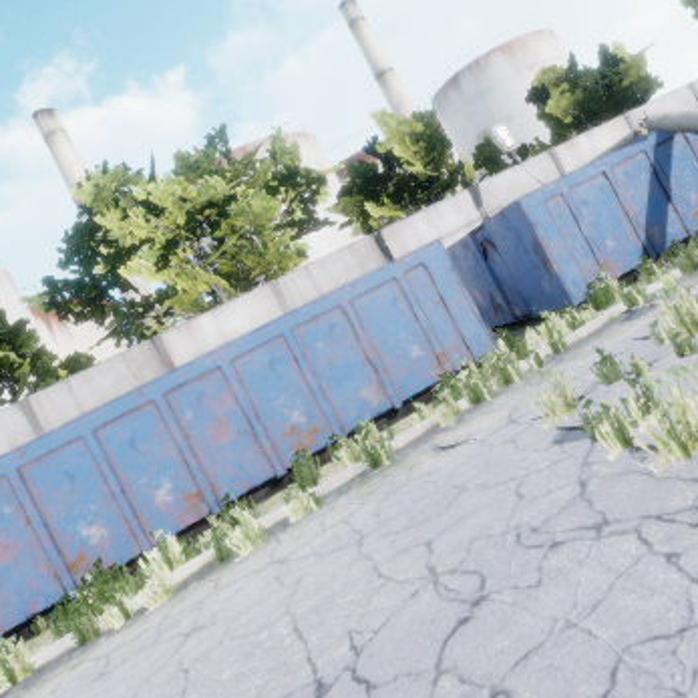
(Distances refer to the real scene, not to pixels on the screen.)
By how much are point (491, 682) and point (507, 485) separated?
7.28ft

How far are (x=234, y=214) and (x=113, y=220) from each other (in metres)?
3.40

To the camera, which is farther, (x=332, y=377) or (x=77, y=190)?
(x=77, y=190)

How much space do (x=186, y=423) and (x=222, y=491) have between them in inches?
43.7

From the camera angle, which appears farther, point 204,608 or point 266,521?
point 266,521

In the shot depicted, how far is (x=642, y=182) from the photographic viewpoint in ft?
36.0

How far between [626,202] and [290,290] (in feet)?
29.9

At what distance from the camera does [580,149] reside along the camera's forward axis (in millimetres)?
18505

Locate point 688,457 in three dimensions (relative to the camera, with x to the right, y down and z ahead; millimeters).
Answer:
(2005, 632, 3626)

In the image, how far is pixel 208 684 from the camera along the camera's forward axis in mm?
4689

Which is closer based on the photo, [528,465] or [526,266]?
[528,465]

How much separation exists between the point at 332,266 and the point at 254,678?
539 inches

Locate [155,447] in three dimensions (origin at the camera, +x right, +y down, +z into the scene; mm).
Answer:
(-2622, 1307, 9836)

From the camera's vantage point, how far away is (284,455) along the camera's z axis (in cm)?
1005

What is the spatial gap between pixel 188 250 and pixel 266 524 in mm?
13784

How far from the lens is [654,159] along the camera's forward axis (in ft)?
36.0

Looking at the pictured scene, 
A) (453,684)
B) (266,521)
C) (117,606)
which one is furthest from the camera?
(266,521)

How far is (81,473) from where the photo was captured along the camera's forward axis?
31.8ft

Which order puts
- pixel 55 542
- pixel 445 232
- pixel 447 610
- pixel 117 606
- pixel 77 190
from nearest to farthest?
pixel 447 610 < pixel 117 606 < pixel 55 542 < pixel 445 232 < pixel 77 190

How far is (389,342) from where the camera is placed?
10326 millimetres

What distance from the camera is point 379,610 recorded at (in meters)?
4.23

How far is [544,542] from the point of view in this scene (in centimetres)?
378

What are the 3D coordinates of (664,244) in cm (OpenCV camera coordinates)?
(582, -192, 1097)
